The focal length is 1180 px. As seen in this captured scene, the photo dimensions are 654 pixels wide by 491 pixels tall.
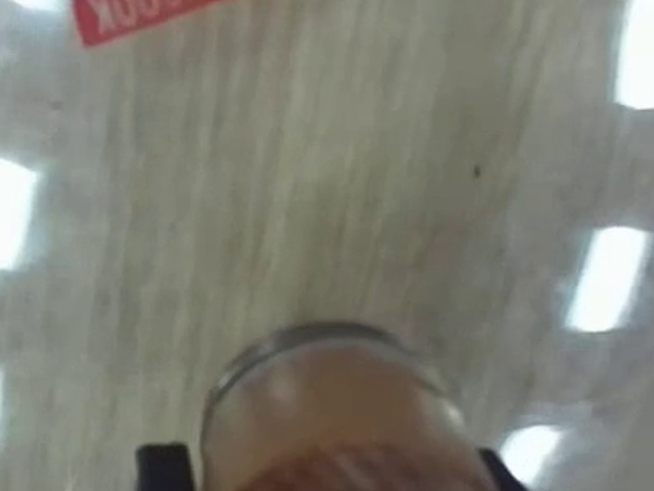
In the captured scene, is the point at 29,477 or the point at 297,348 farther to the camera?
the point at 29,477

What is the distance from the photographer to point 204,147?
18.3cm

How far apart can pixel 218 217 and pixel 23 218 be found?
0.101ft

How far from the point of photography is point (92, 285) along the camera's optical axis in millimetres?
189

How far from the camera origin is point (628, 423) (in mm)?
203

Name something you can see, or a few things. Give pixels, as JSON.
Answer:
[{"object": "round glass lid", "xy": [307, 183]}]

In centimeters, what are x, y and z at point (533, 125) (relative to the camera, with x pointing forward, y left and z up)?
(18.6, -2.9, 1.7)

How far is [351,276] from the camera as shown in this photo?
19.2 cm

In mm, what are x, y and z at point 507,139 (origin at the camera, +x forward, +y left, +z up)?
(186, -26, 15)

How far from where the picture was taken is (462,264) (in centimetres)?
19.3

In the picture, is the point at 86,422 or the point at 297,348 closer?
the point at 297,348

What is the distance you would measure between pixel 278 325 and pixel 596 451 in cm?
5.7

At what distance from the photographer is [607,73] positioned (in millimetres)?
184

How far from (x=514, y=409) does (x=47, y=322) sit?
0.078 m

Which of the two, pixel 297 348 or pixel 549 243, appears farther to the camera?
pixel 549 243

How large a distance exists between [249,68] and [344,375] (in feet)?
0.166

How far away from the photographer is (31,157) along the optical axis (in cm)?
18.0

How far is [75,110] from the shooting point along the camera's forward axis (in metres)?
0.178
